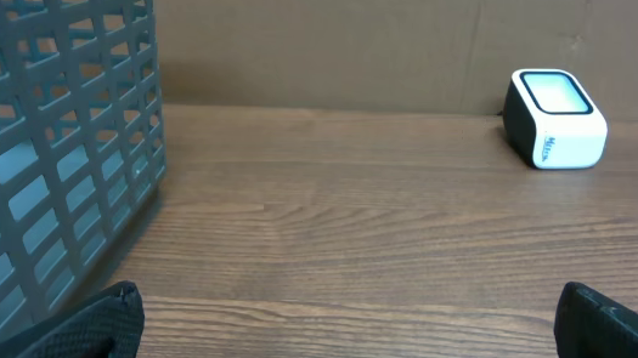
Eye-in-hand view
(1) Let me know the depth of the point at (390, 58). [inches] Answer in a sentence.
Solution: The point at (390, 58) appears at a camera distance of 22.3 inches.
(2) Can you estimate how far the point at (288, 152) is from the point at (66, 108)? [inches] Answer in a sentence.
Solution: The vector from the point at (66, 108) to the point at (288, 152) has a length of 11.3 inches.
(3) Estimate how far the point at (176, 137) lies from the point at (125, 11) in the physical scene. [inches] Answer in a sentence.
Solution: The direct distance between the point at (125, 11) and the point at (176, 137) works out to 10.2 inches.
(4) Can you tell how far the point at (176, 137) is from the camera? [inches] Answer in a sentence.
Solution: The photo places the point at (176, 137) at a depth of 21.0 inches.
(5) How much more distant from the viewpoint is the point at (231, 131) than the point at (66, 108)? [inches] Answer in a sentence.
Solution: How much farther the point at (231, 131) is than the point at (66, 108) from the camera: 12.3 inches.
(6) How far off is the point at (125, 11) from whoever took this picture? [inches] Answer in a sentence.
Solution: In this image, the depth of the point at (125, 11) is roughly 11.3 inches.
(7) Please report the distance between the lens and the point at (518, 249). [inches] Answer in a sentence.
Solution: The camera is separated from the point at (518, 249) by 13.6 inches.
